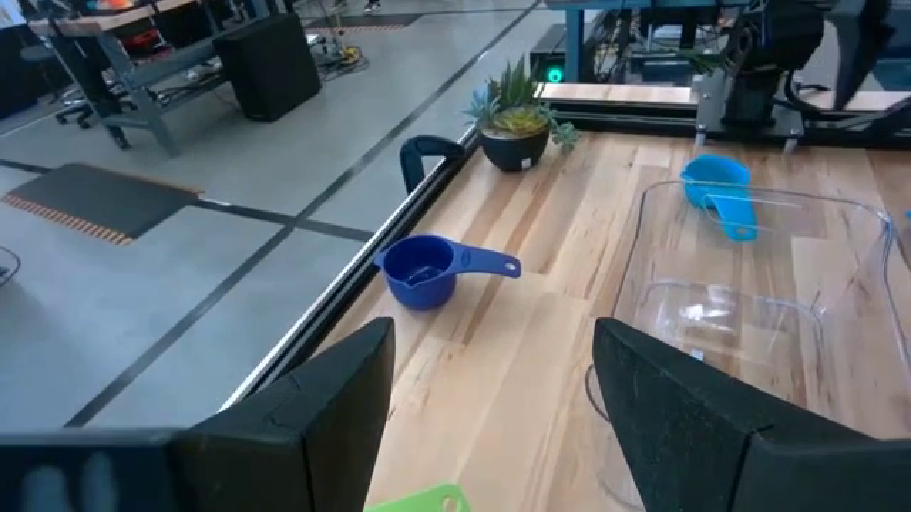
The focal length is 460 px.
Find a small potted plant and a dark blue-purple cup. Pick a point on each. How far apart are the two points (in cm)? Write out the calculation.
Small potted plant: at (517, 123), depth ≈ 60.7 cm
Dark blue-purple cup: at (422, 262), depth ≈ 50.3 cm
Offset across the image ≈ 21.8 cm
Depth offset = 60.7 − 50.3 = 10.4 cm
Total distance = √(offset across the image² + depth offset²) = √(21.8² + 10.4²) = 24.2 cm
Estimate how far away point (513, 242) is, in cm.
53.6
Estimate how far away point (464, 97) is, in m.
3.31
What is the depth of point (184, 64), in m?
3.12
